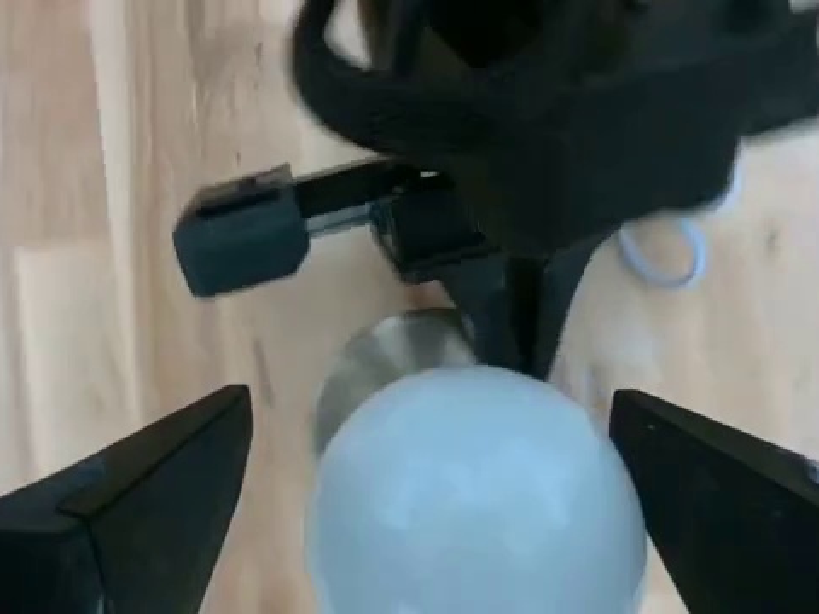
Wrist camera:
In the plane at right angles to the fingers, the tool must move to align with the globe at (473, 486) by 0.004m right and 0.002m down.
